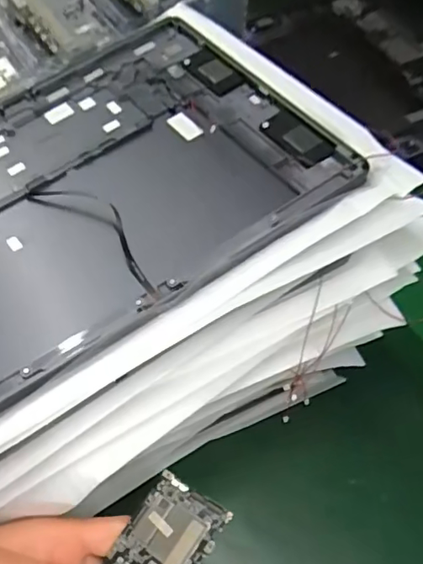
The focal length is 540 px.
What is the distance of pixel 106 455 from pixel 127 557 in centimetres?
6.0

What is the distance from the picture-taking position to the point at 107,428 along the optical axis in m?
0.239

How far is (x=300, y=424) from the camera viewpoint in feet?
1.249

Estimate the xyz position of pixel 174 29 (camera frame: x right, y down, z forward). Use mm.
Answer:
(-27, -139, 378)

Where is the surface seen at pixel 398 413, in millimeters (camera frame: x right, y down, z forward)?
(126, 96, 379)

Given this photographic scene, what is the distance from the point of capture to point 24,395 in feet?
0.714

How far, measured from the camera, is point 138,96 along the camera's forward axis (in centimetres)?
34.3

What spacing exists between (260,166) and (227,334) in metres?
0.091

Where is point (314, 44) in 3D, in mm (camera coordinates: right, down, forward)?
(93, -217, 651)

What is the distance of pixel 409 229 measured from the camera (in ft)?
0.988

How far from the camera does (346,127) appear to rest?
0.323 metres

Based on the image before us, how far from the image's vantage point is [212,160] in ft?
1.049

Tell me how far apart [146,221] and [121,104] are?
0.279ft

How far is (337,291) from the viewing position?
0.289m

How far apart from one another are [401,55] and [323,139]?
385 mm

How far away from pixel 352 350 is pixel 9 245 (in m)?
0.218

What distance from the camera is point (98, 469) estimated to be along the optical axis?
0.236m
